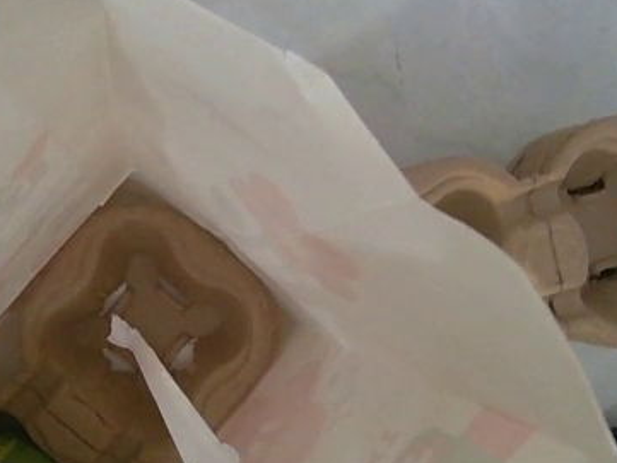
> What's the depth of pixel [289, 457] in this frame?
22.5 cm
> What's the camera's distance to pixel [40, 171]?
13.7 cm
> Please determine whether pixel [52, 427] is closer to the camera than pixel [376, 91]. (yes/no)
yes
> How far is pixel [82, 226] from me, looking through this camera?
29.3 cm
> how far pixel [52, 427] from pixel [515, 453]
22.7 cm
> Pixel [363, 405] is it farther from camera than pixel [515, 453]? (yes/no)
yes
